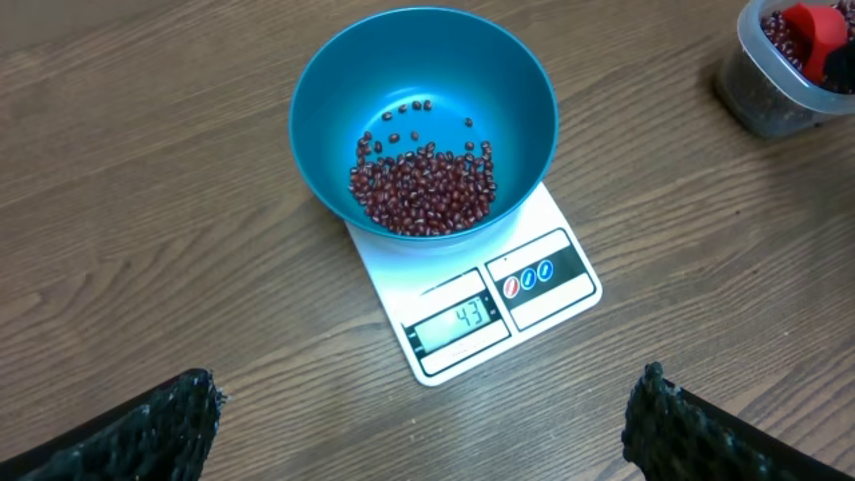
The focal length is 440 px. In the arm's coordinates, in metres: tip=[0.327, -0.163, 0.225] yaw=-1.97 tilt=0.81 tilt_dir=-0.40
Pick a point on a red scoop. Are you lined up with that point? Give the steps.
Red scoop: pixel (820, 28)
Going straight down, the gripper lands at: (426, 400)
Error right in the image ~ 0.298 m
Error up in the image ~ 0.266 m
Image right, in the arm's axes = (cos(yaw), sin(yaw)) = (cos(-1.97), sin(-1.97)) = (-0.389, -0.921)
Image up, in the arm's axes = (-sin(yaw), cos(yaw)) = (0.921, -0.389)
Move = error right * image right + error up * image up = 0.298 * (-0.389, -0.921) + 0.266 * (0.921, -0.389) = (0.129, -0.378) m
New position = tip + move = (0.327, -0.163) + (0.129, -0.378) = (0.456, -0.541) m
Length of the move = sqrt(0.129**2 + (-0.378)**2) = 0.399 m
Lined up (within 0.02 m)? 0.399 >= 0.02, so no
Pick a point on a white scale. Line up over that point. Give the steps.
White scale: pixel (476, 291)
Going straight down, the gripper lands at: (426, 400)
Error right in the image ~ 0.037 m
Error up in the image ~ 0.075 m
Image right, in the arm's axes = (cos(yaw), sin(yaw)) = (cos(-1.97), sin(-1.97)) = (-0.389, -0.921)
Image up, in the arm's axes = (-sin(yaw), cos(yaw)) = (0.921, -0.389)
Move = error right * image right + error up * image up = 0.037 * (-0.389, -0.921) + 0.075 * (0.921, -0.389) = (0.055, -0.063) m
New position = tip + move = (0.327, -0.163) + (0.055, -0.063) = (0.382, -0.226) m
Length of the move = sqrt(0.055**2 + (-0.063)**2) = 0.084 m
Lined up already (within 0.02 m)? 0.084 >= 0.02, so no
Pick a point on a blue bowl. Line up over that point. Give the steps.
Blue bowl: pixel (422, 54)
Going straight down, the gripper lands at: (426, 400)
Error right in the image ~ -0.005 m
Error up in the image ~ 0.242 m
Image right, in the arm's axes = (cos(yaw), sin(yaw)) = (cos(-1.97), sin(-1.97)) = (-0.389, -0.921)
Image up, in the arm's axes = (-sin(yaw), cos(yaw)) = (0.921, -0.389)
Move = error right * image right + error up * image up = -0.005 * (-0.389, -0.921) + 0.242 * (0.921, -0.389) = (0.225, -0.090) m
New position = tip + move = (0.327, -0.163) + (0.225, -0.090) = (0.552, -0.253) m
Length of the move = sqrt(0.225**2 + (-0.090)**2) = 0.242 m
Lined up already (within 0.02 m)? 0.242 >= 0.02, so no
